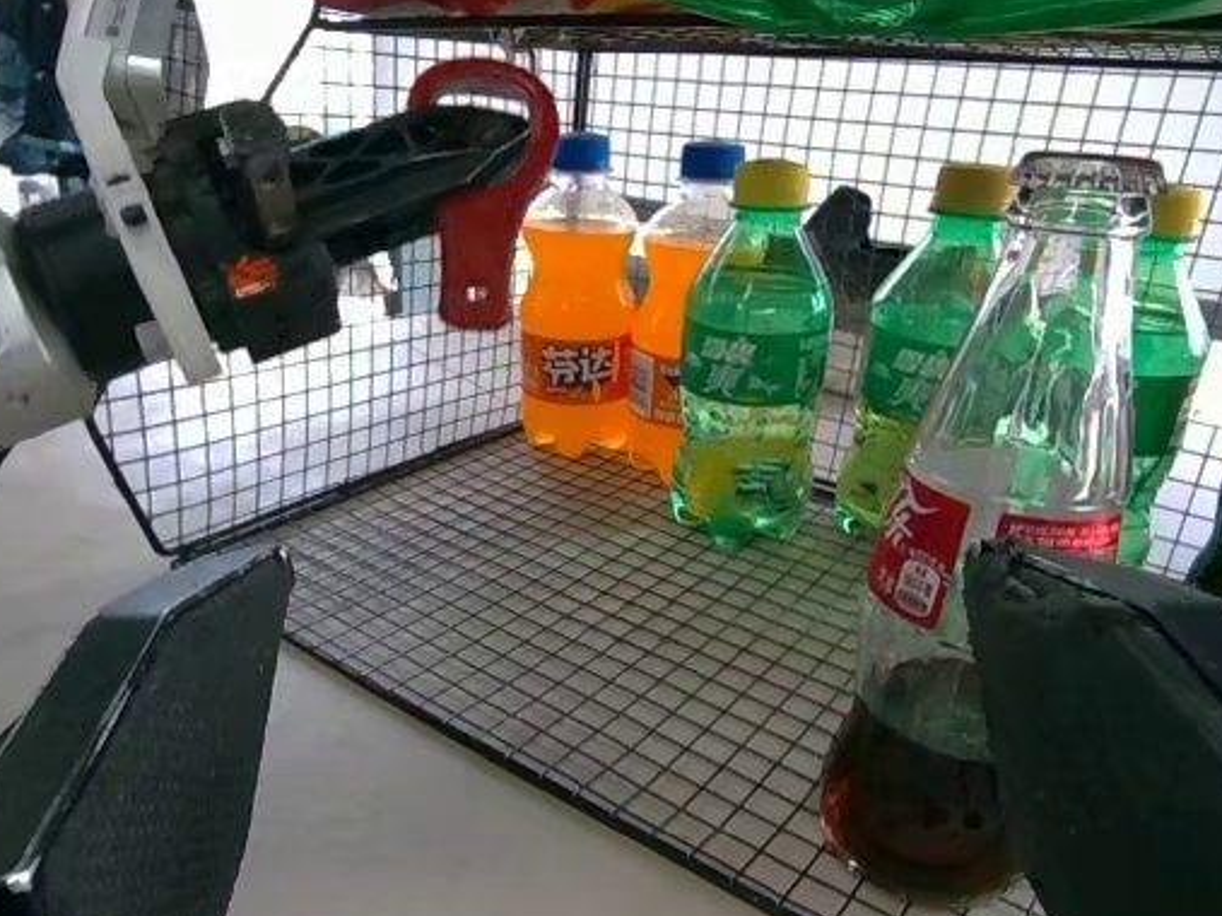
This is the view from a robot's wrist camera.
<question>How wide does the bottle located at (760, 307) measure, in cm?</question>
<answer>5.8 centimeters</answer>
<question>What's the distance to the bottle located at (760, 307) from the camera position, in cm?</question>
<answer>36.8 centimeters from the camera.</answer>
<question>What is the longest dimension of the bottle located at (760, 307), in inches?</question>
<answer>About 6.2 inches.</answer>
